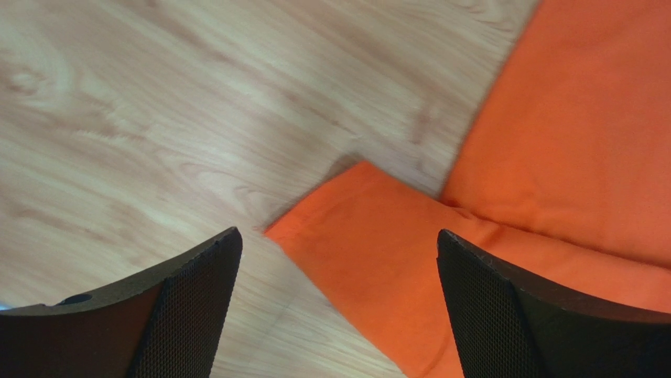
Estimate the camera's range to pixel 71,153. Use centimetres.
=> Roughly 24.2 centimetres
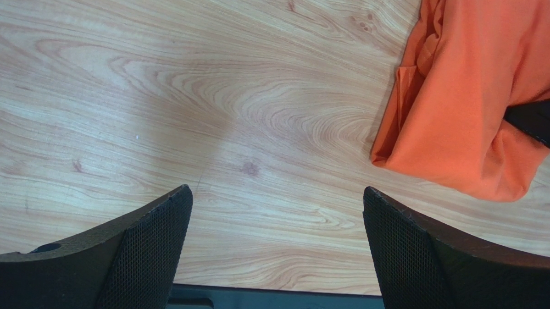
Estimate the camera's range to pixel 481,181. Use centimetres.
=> Roughly 30.4 centimetres
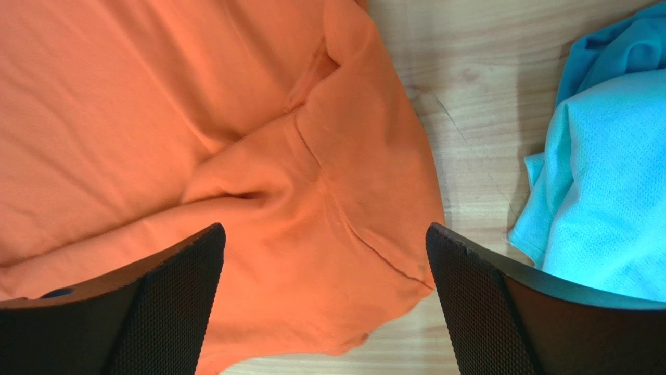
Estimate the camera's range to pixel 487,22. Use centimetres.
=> Roughly 19.5 centimetres
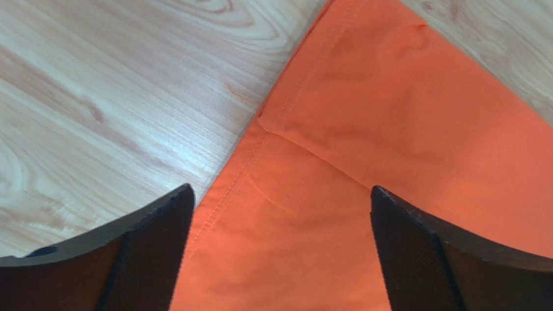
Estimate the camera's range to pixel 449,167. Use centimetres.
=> Roughly 24.9 centimetres
